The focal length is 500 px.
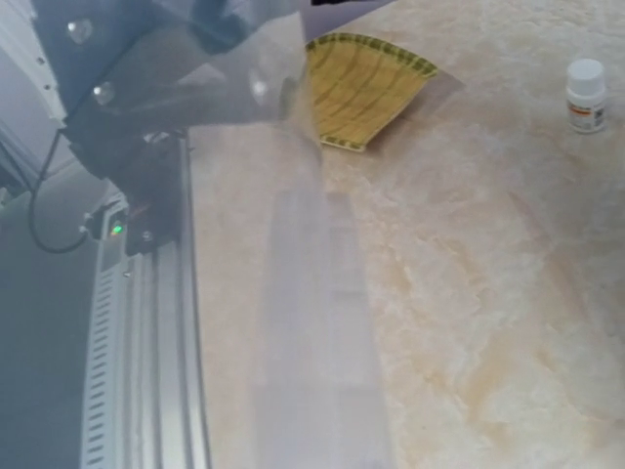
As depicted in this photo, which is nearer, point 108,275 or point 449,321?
point 449,321

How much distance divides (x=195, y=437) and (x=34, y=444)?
19.6 cm

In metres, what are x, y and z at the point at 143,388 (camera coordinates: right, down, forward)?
(-0.147, 0.137, 0.423)

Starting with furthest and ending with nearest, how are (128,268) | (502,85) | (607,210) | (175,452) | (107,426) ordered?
(128,268) > (502,85) > (107,426) > (175,452) > (607,210)

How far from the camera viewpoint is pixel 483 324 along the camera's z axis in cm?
33.6

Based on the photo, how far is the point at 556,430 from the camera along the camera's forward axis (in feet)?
0.896

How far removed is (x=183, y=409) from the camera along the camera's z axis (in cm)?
39.3

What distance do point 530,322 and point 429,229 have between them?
0.118 meters

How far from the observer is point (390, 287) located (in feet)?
1.269

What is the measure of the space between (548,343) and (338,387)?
5.73 inches

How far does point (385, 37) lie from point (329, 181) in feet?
0.825

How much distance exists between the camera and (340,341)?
0.363 metres

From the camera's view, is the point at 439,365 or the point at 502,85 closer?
the point at 439,365

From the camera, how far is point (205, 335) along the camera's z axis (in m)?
0.434

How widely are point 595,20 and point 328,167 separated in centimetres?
34.1

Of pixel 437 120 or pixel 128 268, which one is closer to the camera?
pixel 437 120

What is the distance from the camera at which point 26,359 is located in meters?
0.517

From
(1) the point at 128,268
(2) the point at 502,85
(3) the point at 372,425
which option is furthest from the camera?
(1) the point at 128,268

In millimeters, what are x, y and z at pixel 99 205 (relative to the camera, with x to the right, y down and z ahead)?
(-284, -40, 649)

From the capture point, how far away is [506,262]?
0.358 m

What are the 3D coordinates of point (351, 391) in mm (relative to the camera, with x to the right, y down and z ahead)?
(30, 108, 335)

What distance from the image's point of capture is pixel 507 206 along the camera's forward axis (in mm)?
387

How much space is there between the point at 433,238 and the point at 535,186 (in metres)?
0.096
